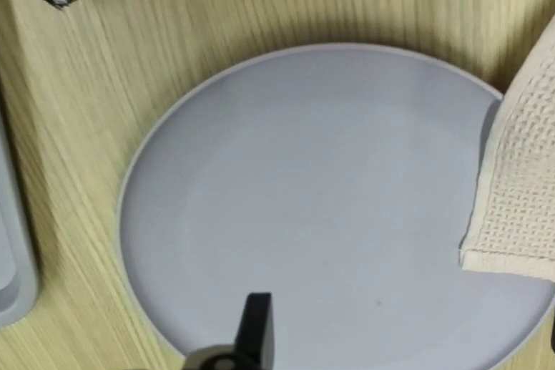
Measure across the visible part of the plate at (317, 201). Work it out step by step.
Physical size ~ 21.7 cm
Edge pixels: (132, 290), (474, 189)
Apparent size = sqrt((474 - 132)**2 + (290 - 189)**2) = 357 px
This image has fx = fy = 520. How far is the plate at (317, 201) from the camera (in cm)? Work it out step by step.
Distance from the camera = focal length * physical size / apparent size = 520 * 21.7 / 357 = 31.6 cm
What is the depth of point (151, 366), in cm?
39.9
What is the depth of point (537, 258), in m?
0.30
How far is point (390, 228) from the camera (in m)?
0.31
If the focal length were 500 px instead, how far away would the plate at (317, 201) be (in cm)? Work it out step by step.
Distance from the camera = focal length * physical size / apparent size = 500 * 21.7 / 357 = 30.4 cm
